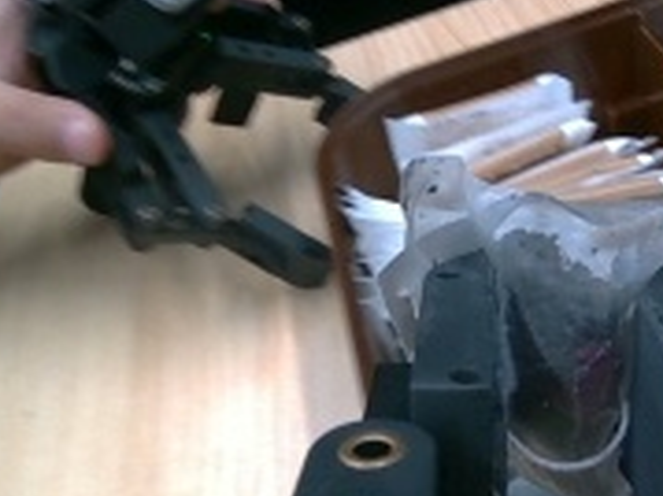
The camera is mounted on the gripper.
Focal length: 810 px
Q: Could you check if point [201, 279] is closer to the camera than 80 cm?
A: yes
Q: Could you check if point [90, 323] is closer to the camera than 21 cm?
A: no
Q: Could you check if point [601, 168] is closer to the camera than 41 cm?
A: yes
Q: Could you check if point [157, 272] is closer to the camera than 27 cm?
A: no
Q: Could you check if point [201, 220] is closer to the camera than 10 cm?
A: no
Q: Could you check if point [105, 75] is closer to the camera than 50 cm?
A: yes
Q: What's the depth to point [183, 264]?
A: about 35.8 cm
